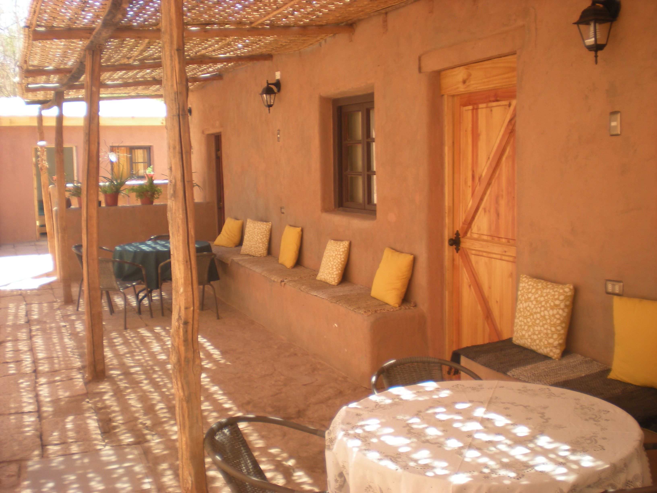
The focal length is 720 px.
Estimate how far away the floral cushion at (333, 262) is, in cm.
647.4
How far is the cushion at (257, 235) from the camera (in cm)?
836.8
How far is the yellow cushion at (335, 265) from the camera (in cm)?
647.4
